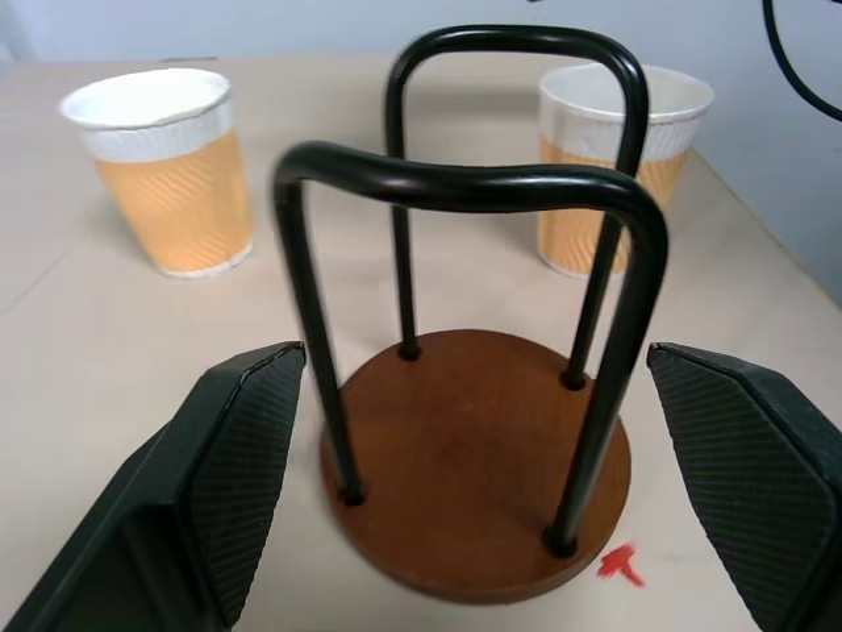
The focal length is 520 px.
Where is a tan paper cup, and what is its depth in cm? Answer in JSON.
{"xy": [159, 134], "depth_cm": 22.1}
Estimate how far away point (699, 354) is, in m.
0.090
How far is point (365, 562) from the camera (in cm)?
15.9
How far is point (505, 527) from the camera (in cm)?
15.7
